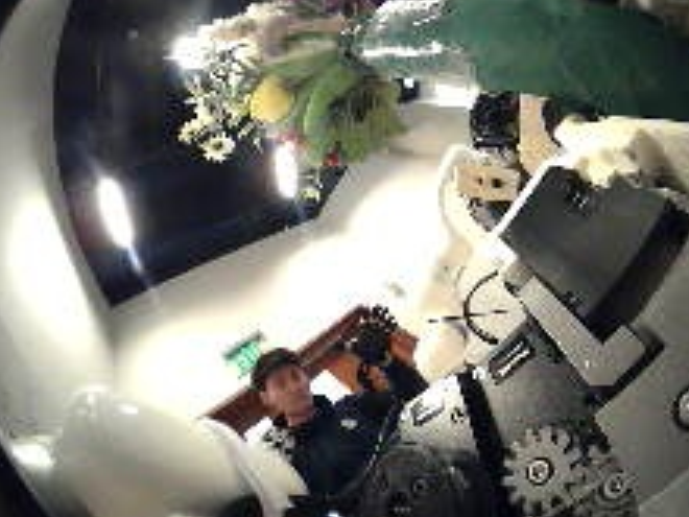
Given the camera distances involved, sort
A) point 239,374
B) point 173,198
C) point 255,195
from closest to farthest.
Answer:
1. point 239,374
2. point 173,198
3. point 255,195

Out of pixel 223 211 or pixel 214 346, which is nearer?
pixel 214 346

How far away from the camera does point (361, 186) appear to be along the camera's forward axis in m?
3.10

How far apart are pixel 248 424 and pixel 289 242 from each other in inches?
75.26

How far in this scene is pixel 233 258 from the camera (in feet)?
8.11

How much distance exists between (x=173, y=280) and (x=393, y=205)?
96.98 inches

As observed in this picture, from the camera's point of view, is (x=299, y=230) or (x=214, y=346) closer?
(x=214, y=346)

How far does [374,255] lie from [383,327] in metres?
1.93

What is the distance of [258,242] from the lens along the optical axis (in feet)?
8.93

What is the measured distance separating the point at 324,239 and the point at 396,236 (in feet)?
2.96

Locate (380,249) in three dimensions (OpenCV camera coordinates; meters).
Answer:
(0.382, -0.098, 2.524)

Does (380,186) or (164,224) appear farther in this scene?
(380,186)

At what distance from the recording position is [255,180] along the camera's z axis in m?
2.54

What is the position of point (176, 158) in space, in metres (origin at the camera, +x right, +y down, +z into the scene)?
(-1.550, -0.853, 1.813)

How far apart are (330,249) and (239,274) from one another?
101.8 centimetres

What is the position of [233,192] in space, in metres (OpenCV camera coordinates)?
(-1.204, -0.675, 2.394)

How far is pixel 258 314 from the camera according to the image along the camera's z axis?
1.93 m

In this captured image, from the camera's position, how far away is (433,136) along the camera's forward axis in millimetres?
2387

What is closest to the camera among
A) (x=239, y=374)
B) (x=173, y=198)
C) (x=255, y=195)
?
(x=239, y=374)

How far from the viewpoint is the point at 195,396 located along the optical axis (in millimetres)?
1332

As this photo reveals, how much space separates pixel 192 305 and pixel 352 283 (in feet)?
4.83

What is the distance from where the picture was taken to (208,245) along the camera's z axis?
93.38 inches

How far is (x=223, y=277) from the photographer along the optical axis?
2234mm
